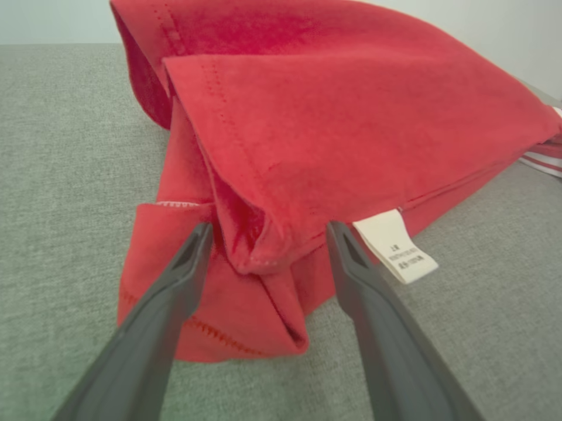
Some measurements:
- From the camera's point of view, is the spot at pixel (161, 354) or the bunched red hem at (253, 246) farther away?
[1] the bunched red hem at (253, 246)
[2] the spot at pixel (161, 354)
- [1] the bunched red hem at (253, 246)
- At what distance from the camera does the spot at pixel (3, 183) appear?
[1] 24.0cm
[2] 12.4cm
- [2] 12.4cm
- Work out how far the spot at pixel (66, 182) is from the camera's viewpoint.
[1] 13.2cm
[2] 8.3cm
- [1] 13.2cm
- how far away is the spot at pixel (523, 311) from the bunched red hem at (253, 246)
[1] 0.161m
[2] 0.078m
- [1] 0.161m
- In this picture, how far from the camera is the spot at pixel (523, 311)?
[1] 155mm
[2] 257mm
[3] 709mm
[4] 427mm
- [1] 155mm
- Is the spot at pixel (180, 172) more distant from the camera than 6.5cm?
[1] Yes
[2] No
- [1] Yes
